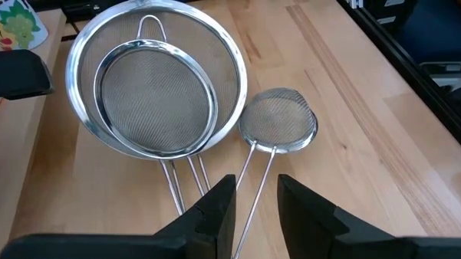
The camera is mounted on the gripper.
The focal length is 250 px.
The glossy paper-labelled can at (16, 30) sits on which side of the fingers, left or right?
left
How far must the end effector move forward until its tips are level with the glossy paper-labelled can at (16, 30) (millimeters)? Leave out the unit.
228
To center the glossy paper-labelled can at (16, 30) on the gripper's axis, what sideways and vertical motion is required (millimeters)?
left: 272, up: 80
